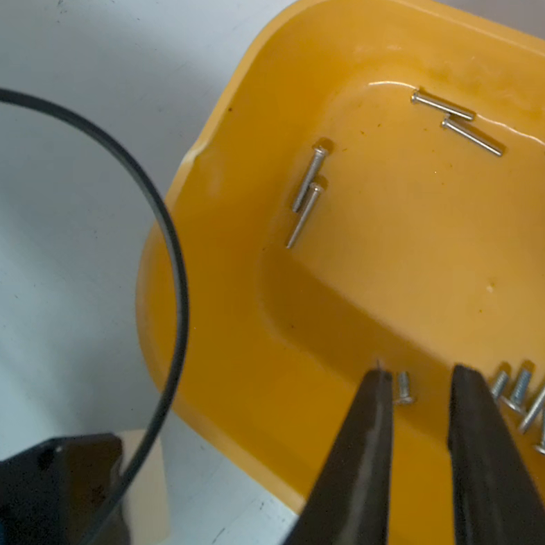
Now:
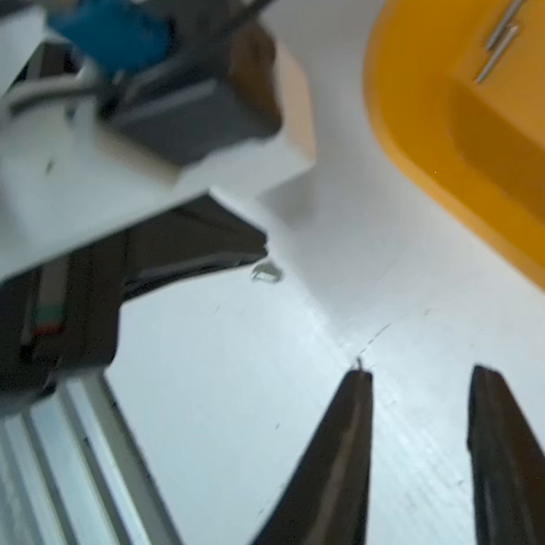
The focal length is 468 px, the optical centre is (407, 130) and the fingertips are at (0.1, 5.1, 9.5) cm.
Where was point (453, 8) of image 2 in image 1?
[247, 187]
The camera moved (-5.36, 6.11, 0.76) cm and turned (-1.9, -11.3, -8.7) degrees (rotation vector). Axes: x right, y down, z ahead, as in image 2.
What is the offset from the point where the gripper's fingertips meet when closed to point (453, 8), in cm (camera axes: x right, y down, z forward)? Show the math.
Same point in image 1: (247, 187)
Lens distortion: small, but non-square pixels can throw off triangulation
Depth by eye: about 21.5 cm
Right of the camera: about 2.1 cm
Down from the camera: about -5.2 cm
Offset = (right, down, depth) - fingertips = (2.1, -5.2, 21.5) - (0.1, 5.1, 9.5) = (2.0, -10.3, 12.0) cm
Between the fingers? no
